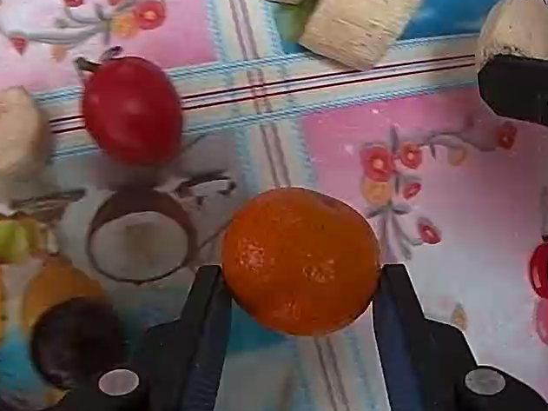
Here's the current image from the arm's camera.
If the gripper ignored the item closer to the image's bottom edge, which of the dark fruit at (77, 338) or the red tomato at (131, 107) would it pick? the red tomato
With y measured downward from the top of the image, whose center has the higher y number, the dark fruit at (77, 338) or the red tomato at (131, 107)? the dark fruit
